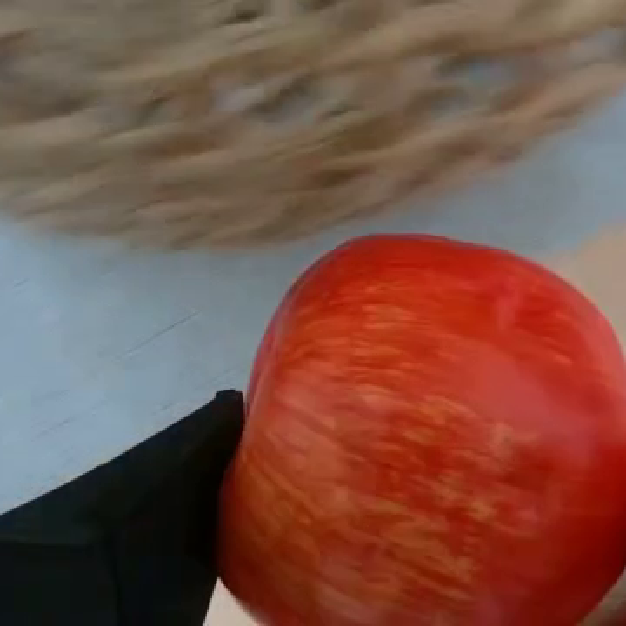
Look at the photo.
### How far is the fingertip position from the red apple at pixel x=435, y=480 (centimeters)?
3.4 cm.

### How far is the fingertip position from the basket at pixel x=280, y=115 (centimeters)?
5.9 cm.

